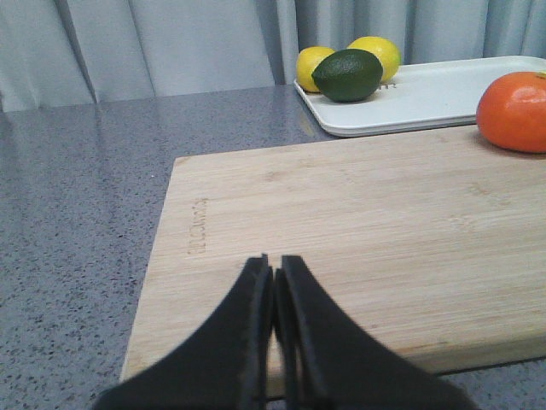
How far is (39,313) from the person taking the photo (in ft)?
0.736

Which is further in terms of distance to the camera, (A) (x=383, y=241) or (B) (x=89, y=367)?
(A) (x=383, y=241)

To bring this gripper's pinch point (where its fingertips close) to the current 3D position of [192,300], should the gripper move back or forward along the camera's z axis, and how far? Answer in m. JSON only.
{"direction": "forward", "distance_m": 0.081}

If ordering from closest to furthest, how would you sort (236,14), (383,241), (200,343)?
(200,343), (383,241), (236,14)

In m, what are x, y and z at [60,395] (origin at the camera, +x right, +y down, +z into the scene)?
(-0.088, 0.087, 0.177)

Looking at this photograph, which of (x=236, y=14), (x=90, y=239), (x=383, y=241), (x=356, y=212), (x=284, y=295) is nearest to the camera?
(x=284, y=295)

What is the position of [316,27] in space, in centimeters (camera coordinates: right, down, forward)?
(6.7, -24.7, 65.3)

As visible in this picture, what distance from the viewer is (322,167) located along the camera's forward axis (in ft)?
1.066

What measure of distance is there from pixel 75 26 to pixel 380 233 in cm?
52.5

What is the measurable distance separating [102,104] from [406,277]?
1.784ft

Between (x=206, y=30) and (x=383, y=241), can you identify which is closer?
(x=383, y=241)

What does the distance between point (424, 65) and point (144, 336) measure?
0.602 meters

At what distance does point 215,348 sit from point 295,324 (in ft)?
0.058

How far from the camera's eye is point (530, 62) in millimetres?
646

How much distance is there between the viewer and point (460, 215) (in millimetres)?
251

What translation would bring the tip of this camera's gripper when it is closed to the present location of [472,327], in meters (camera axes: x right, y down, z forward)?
(0.081, 0.024, 0.056)

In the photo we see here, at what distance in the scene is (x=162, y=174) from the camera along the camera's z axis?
14.71 inches

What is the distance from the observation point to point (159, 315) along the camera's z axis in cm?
19.0

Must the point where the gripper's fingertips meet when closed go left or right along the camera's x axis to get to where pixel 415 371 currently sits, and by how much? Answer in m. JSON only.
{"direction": "right", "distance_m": 0.021}

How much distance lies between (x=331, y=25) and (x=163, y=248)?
522mm

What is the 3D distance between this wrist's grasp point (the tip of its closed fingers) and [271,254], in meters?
0.109

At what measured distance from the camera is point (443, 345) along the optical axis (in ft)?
0.545

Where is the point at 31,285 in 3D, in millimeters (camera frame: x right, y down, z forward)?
(-140, 57, 246)

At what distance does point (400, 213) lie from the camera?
25.7cm

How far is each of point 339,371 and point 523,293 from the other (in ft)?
0.539

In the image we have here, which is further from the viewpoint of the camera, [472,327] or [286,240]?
[286,240]

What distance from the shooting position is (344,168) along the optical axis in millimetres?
321
